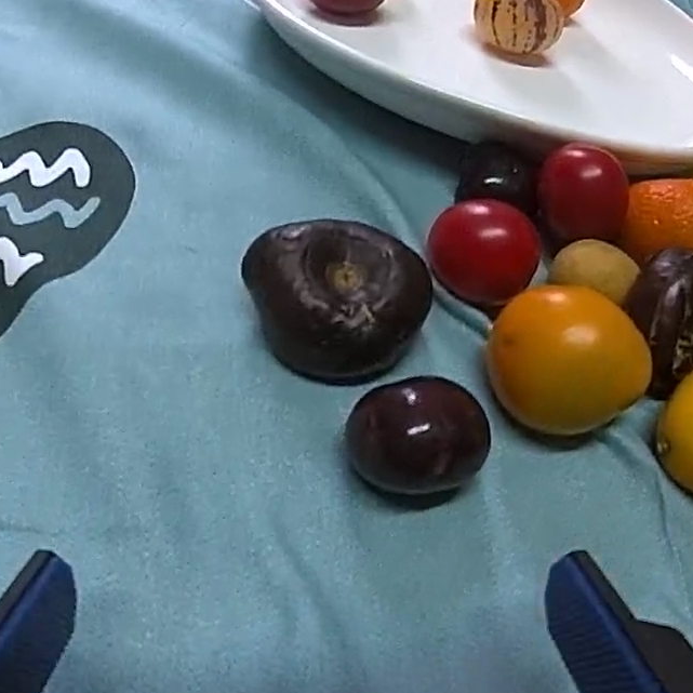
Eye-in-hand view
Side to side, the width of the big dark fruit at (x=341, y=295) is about 46 millimetres.
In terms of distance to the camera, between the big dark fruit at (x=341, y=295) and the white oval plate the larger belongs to the white oval plate.
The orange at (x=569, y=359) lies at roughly 149 millimetres from the camera.
